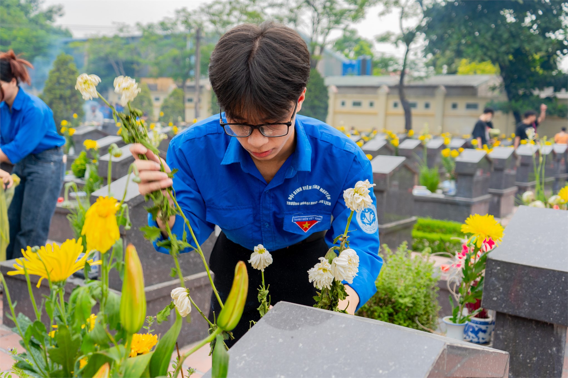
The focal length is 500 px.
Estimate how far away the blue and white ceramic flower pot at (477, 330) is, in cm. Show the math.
Edges: (464, 329), (493, 329)
Real size ≈ 14.0 cm
Apparent size = 493 - 464 = 29 px
Distance = focal length * real size / apparent size = 500 * 14.0 / 29 = 241.4 cm
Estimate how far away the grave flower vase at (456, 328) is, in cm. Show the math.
Edges: (442, 318), (466, 324)
Real size ≈ 11.7 cm
Apparent size = sqrt((466 - 442)^2 + (324 - 318)^2) = 25 px
Distance = focal length * real size / apparent size = 500 * 11.7 / 25 = 234.0 cm
